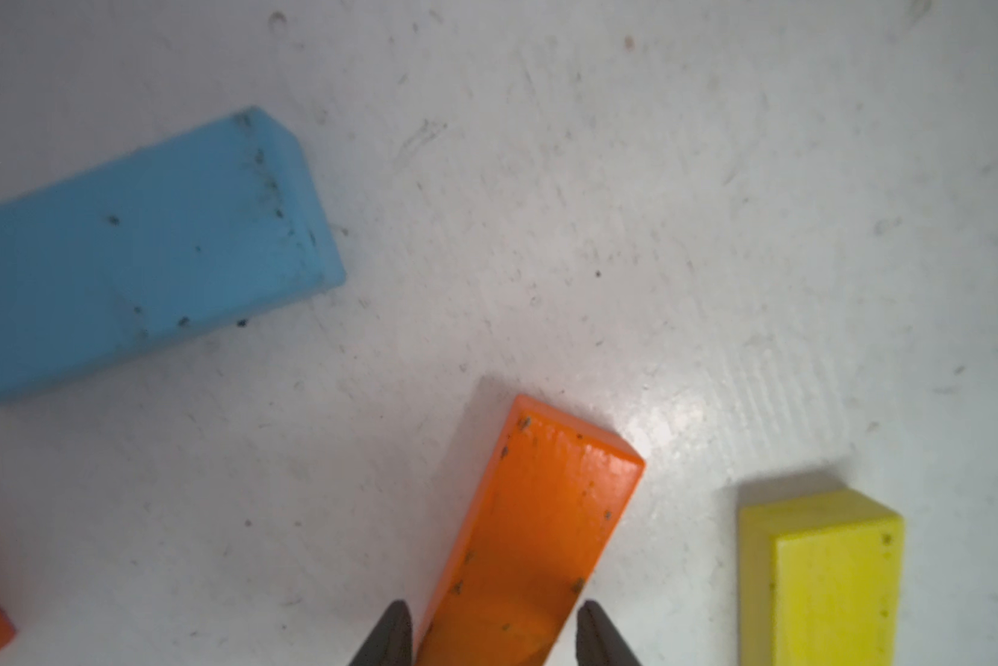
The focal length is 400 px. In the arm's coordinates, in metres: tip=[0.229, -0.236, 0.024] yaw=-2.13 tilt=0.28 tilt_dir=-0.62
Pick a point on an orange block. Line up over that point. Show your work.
Orange block: at (543, 528)
Spot straight below the gripper: (476, 612)
Error right in the image ~ 0.015 m
Error up in the image ~ 0.022 m
Image right, in the arm's axes = (cos(yaw), sin(yaw)) = (cos(-2.13), sin(-2.13)) = (-0.531, -0.848)
Image up, in the arm's axes = (-sin(yaw), cos(yaw)) = (0.848, -0.531)
Move = error right * image right + error up * image up = 0.015 * (-0.531, -0.848) + 0.022 * (0.848, -0.531) = (0.011, -0.024) m
Target = tip + move = (0.229, -0.236) + (0.011, -0.024) = (0.240, -0.260) m
Distance to move = sqrt(0.011**2 + (-0.024)**2) = 0.026 m
Lined up before the move (within 0.02 m)? 0.026 >= 0.02, so no
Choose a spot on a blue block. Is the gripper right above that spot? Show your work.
Blue block: at (99, 260)
Spot straight below the gripper: (476, 612)
Error right in the image ~ -0.069 m
Error up in the image ~ 0.074 m
Image right, in the arm's axes = (cos(yaw), sin(yaw)) = (cos(-2.13), sin(-2.13)) = (-0.531, -0.848)
Image up, in the arm's axes = (-sin(yaw), cos(yaw)) = (0.848, -0.531)
Move = error right * image right + error up * image up = -0.069 * (-0.531, -0.848) + 0.074 * (0.848, -0.531) = (0.099, 0.019) m
Target = tip + move = (0.229, -0.236) + (0.099, 0.019) = (0.328, -0.217) m
Distance to move = sqrt(0.099**2 + 0.019**2) = 0.101 m
Lined up (within 0.02 m)? 0.101 >= 0.02, so no
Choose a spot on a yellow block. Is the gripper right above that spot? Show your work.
Yellow block: at (825, 609)
Spot straight below the gripper: (476, 612)
Error right in the image ~ 0.079 m
Error up in the image ~ 0.002 m
Image right, in the arm's axes = (cos(yaw), sin(yaw)) = (cos(-2.13), sin(-2.13)) = (-0.531, -0.848)
Image up, in the arm's axes = (-sin(yaw), cos(yaw)) = (0.848, -0.531)
Move = error right * image right + error up * image up = 0.079 * (-0.531, -0.848) + 0.002 * (0.848, -0.531) = (-0.040, -0.068) m
Target = tip + move = (0.229, -0.236) + (-0.040, -0.068) = (0.189, -0.304) m
Distance to move = sqrt((-0.040)**2 + (-0.068)**2) = 0.079 m
Lined up (within 0.02 m)? 0.079 >= 0.02, so no
